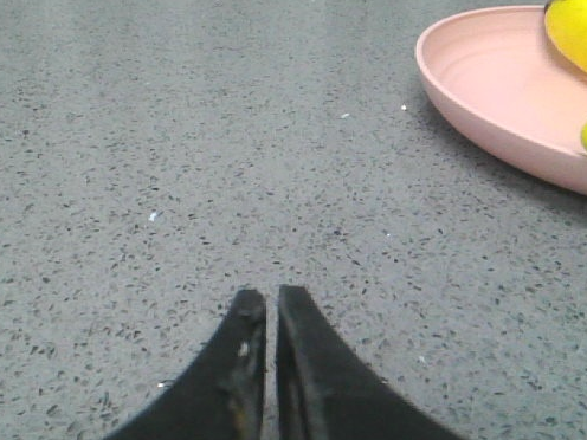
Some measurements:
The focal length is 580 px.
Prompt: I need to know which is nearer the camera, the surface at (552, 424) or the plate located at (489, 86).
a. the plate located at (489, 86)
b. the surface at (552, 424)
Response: b. the surface at (552, 424)

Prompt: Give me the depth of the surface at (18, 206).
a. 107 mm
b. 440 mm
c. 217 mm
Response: c. 217 mm

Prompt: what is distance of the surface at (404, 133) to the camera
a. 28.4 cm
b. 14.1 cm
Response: a. 28.4 cm

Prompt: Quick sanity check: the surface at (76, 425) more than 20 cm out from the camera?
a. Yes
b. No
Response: b. No

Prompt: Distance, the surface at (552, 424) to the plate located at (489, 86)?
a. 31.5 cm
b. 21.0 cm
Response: b. 21.0 cm

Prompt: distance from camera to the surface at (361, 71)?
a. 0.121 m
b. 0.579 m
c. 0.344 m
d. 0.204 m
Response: c. 0.344 m

